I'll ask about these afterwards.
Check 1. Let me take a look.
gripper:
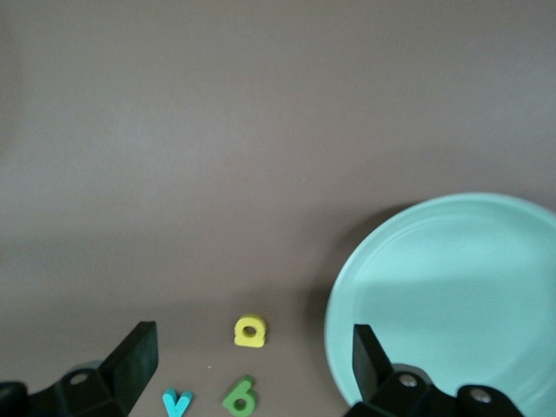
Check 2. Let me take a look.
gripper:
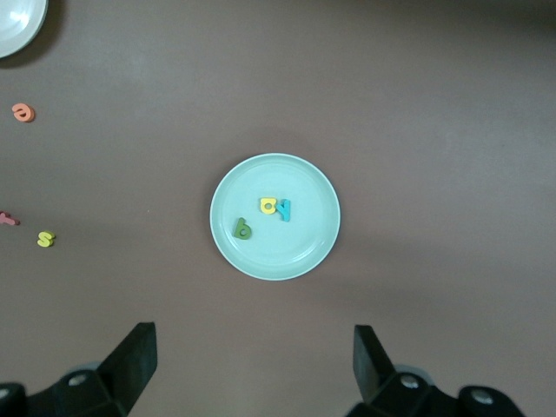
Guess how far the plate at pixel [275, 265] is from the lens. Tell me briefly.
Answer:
It's roughly 54.3 centimeters from the lens.
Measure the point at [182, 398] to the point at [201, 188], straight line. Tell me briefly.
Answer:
Best guess: 37.8 centimeters.
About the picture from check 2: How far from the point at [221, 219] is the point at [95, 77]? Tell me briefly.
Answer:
Looks like 27.8 centimeters.
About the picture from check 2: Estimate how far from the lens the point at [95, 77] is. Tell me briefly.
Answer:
Approximately 49.2 centimeters.
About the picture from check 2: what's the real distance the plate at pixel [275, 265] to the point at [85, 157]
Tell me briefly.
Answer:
Best guess: 33.9 centimeters.
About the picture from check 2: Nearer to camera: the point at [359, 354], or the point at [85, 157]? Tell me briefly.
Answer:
The point at [359, 354] is the nearer one.
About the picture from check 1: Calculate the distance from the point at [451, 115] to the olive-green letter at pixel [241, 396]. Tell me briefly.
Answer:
It's about 27.8 centimeters.
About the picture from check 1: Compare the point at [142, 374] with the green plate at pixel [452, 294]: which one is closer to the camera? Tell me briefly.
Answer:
the point at [142, 374]
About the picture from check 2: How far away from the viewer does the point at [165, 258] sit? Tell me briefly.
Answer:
The camera is 54.6 centimeters from the point at [165, 258].
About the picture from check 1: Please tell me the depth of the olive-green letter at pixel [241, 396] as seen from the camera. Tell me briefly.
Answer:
27.8 centimeters or so.
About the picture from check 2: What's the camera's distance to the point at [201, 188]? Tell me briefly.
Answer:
52.6 centimeters.
